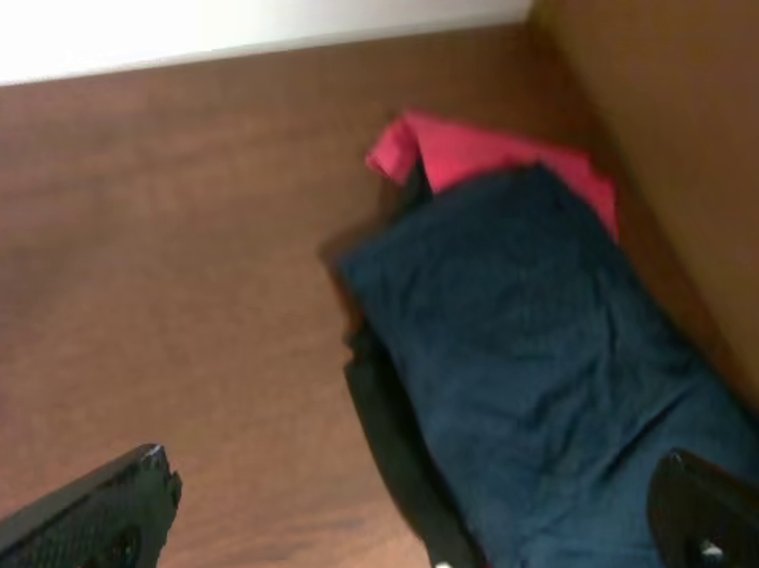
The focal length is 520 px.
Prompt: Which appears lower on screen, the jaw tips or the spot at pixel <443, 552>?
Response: the spot at pixel <443, 552>

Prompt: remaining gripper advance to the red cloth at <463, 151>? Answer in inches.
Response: 15.1

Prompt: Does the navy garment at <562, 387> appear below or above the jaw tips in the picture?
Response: above

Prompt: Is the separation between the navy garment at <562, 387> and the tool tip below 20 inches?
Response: yes

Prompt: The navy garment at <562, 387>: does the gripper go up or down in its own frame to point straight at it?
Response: down

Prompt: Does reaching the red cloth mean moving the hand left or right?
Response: right

